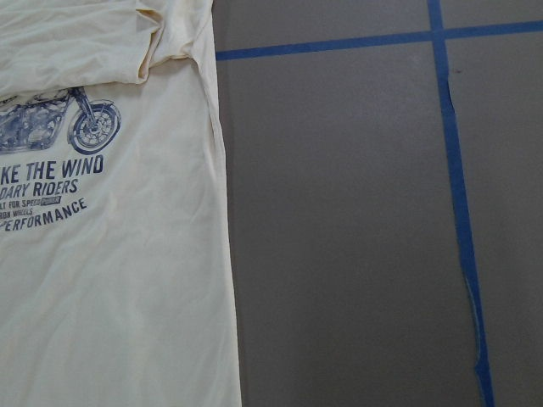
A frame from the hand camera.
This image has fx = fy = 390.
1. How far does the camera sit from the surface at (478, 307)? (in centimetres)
approximately 25.5 centimetres
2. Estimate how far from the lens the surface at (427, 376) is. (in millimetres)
approximately 247 millimetres
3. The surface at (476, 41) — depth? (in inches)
approximately 12.6 inches
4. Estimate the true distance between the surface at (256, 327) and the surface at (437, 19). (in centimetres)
approximately 29.2 centimetres
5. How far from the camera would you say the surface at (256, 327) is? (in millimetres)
approximately 274 millimetres
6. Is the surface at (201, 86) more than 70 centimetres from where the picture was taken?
no
